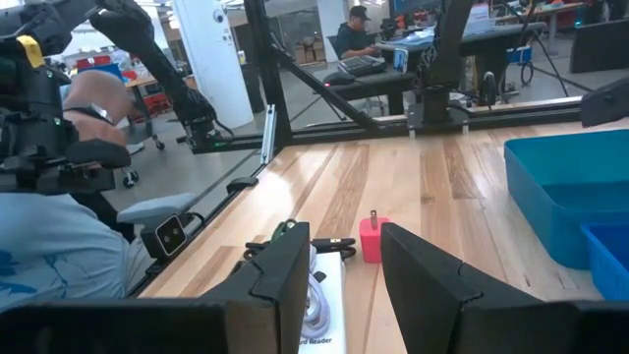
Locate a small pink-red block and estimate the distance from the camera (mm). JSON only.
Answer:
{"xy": [371, 239], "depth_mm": 344}

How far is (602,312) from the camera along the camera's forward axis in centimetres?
3.5

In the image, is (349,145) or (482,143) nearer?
(482,143)

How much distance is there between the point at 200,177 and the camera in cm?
315.5

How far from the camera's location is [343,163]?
0.639m

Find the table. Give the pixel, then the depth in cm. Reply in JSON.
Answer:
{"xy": [432, 167], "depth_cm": 54.7}

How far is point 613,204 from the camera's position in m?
0.373

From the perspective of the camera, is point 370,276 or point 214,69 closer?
point 370,276

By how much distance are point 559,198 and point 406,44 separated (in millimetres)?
880

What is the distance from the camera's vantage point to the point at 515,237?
35.3 cm

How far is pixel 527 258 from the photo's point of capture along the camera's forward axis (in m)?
0.321

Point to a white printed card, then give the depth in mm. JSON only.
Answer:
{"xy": [335, 295], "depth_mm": 280}

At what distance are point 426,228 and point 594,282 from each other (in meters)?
0.164

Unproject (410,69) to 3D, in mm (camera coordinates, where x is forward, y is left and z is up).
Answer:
(1118, -332, 390)

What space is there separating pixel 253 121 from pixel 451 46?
4282mm

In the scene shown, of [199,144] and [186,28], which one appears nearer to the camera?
[199,144]

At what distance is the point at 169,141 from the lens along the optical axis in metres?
4.568

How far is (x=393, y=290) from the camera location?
9.3 cm

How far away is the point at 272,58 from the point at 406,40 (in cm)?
70.2

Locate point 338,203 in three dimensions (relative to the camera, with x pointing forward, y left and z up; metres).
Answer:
(0.497, -0.035, -0.036)
